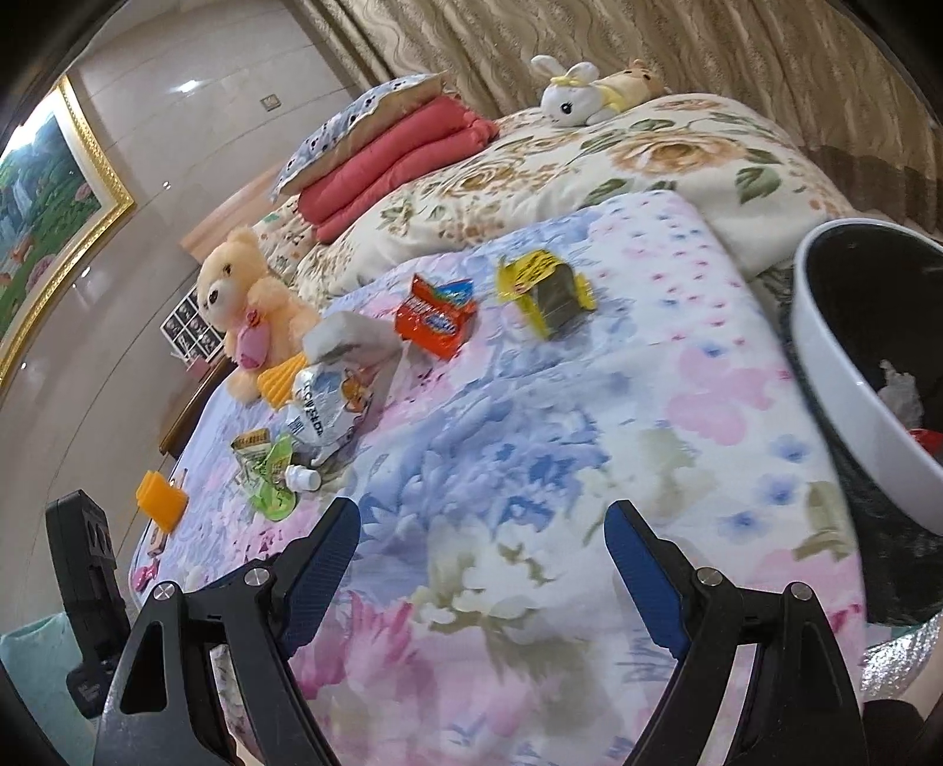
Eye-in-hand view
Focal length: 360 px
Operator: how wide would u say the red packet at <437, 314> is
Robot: About 5.6 cm
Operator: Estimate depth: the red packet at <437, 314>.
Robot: About 27.3 cm
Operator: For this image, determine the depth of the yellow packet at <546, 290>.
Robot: About 20.2 cm
